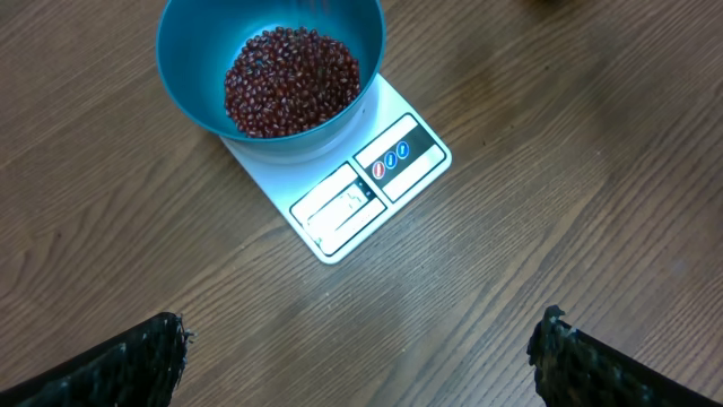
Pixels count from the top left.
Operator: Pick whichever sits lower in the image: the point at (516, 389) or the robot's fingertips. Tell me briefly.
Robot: The point at (516, 389) is lower in the image.
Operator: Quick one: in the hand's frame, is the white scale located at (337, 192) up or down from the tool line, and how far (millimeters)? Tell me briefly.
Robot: It's 61 millimetres down.
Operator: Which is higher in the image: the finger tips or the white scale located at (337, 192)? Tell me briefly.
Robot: The white scale located at (337, 192) is higher in the image.
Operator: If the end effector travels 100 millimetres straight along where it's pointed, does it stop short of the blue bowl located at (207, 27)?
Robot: yes
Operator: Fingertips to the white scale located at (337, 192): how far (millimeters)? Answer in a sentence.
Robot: The distance from the fingertips to the white scale is 234 millimetres.
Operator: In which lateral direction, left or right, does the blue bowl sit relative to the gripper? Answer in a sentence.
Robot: Horizontally, the blue bowl is offset from the gripper to the left.
